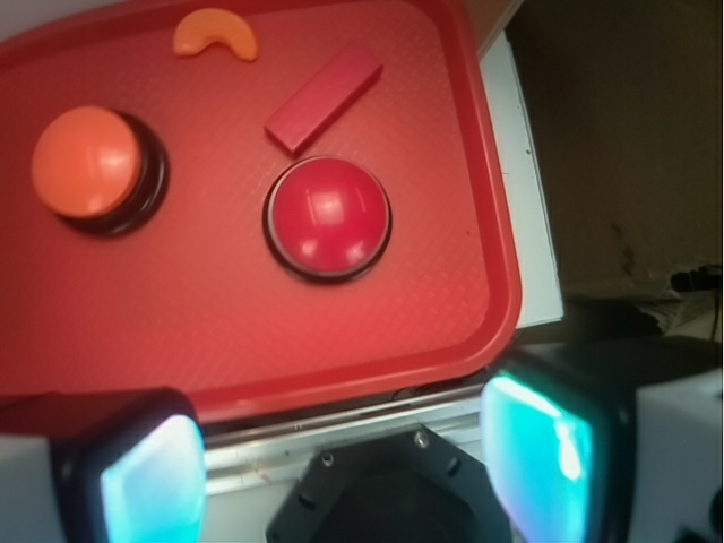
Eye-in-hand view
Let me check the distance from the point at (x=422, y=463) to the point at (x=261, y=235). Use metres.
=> 0.183 metres
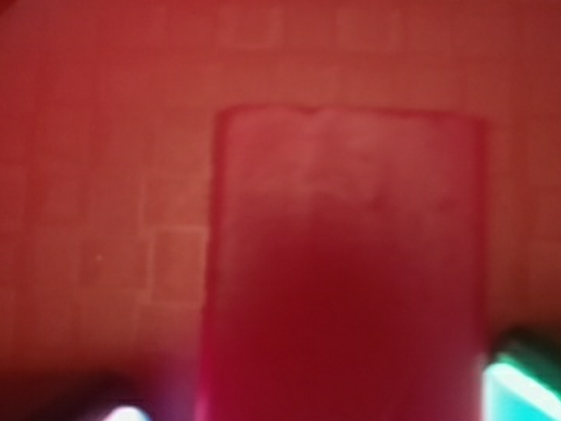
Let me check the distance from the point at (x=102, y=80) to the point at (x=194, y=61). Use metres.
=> 0.013 metres
